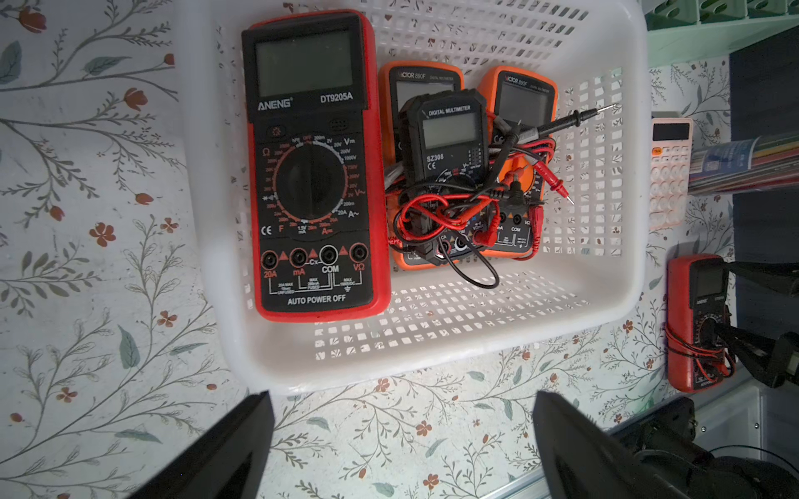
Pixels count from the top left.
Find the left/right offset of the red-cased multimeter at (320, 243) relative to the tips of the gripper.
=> Left by 4.8 centimeters.
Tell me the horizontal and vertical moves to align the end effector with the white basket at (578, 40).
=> Right by 16.9 centimeters, up by 13.3 centimeters.
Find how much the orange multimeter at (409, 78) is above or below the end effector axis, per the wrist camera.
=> Up by 10.2 centimeters.
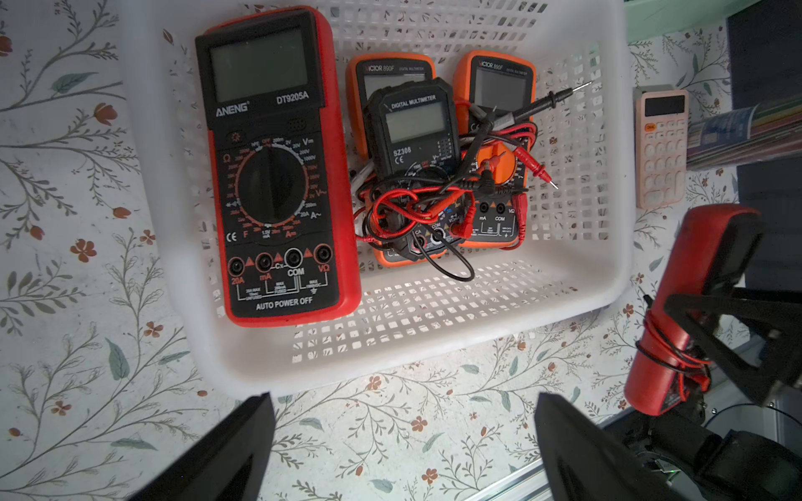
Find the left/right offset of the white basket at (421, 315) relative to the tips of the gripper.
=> Right by 1.8 centimeters.
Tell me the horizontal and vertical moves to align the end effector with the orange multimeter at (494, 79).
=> Right by 9.0 centimeters, up by 10.3 centimeters.
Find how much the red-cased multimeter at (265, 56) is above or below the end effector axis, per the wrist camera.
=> Up by 11.0 centimeters.
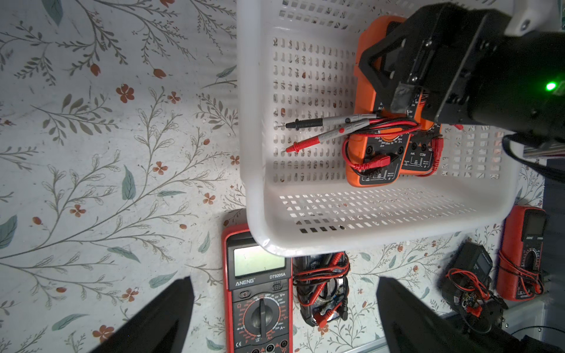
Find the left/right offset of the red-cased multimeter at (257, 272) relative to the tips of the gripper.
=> Left by 2.9 centimeters.
